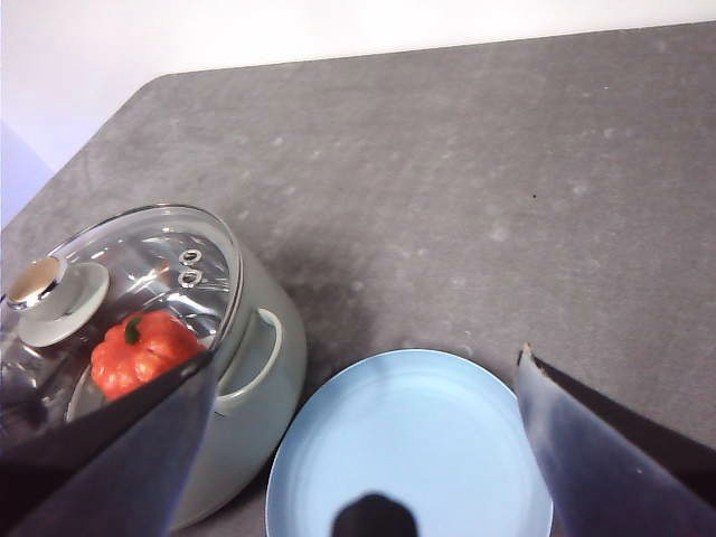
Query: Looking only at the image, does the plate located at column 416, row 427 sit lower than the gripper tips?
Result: yes
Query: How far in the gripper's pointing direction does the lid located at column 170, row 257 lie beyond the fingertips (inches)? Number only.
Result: 12.3
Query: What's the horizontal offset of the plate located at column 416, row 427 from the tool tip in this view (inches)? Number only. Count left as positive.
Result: -0.3
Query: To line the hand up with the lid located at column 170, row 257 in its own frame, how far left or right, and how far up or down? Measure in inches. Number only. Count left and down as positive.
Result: (6.9, 3.3)
